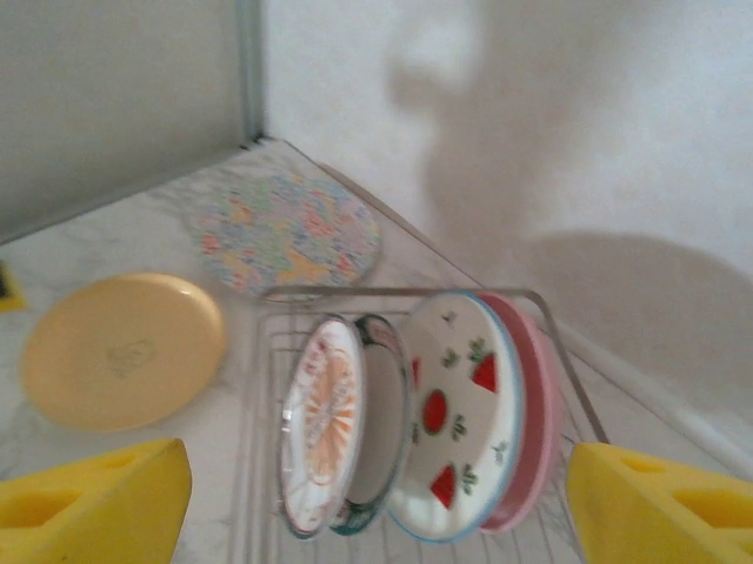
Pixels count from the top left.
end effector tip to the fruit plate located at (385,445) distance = 26.2 cm
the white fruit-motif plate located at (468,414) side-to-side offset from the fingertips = Right by 7.1 cm
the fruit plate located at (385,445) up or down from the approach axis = Down
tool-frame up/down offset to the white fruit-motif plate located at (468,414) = Down by 17.5 cm
